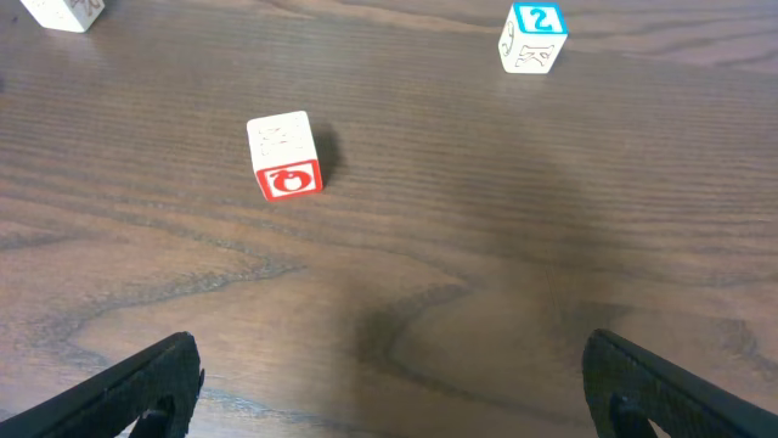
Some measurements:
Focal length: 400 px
hand-cam up/down offset from the gripper axis to the picture block	2.1 cm up
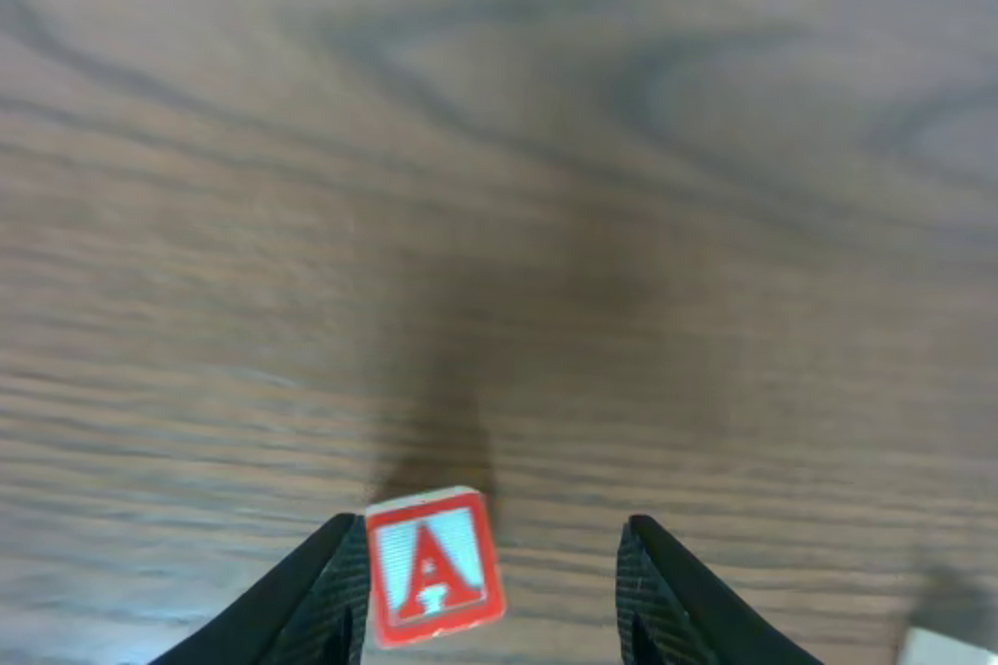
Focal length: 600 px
hand-cam up/down offset from the gripper axis to the block at x=431, y=568	3.4 cm down
